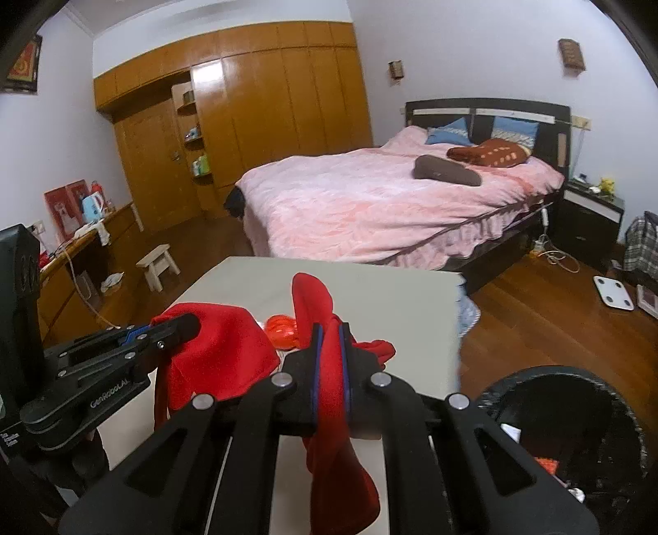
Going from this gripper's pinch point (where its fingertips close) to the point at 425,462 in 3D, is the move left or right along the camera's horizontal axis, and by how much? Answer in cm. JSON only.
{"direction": "right", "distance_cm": 2.3}

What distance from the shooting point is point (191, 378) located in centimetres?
14.3

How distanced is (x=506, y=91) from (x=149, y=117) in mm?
4150

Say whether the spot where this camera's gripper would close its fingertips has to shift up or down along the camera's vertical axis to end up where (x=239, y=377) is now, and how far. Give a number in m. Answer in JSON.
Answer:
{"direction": "down", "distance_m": 0.040}

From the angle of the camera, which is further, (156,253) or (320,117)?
(320,117)

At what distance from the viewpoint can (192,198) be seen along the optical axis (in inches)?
122.67

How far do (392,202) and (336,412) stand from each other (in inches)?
31.89

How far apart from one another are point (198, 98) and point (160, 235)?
1914mm

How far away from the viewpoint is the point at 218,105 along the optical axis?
2329 mm

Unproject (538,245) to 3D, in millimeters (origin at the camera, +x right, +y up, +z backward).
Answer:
(1343, 160, -1212)

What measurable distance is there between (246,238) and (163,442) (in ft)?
7.489

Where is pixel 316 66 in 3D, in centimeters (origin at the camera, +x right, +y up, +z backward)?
(-17.8, 270.7, -253.5)

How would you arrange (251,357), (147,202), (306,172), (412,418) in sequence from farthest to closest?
(147,202) > (306,172) > (251,357) > (412,418)

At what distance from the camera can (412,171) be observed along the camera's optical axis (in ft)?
3.960

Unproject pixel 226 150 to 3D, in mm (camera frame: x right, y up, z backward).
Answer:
(-1258, 1457, -2639)

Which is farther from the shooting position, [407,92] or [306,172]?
[407,92]

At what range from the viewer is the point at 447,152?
4.834 ft

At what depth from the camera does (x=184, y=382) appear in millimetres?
139

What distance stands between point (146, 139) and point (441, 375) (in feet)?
13.013

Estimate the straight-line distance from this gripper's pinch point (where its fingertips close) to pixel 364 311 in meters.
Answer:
0.281

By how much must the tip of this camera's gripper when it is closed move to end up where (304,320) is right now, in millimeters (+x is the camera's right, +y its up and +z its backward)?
(-16, 7, -15)

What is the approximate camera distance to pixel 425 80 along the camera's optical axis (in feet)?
6.648

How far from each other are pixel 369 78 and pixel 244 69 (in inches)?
67.29

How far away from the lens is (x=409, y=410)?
63mm

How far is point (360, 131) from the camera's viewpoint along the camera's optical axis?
322.9cm

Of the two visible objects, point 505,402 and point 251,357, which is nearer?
point 251,357

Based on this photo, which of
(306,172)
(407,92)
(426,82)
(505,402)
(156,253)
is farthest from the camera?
(407,92)
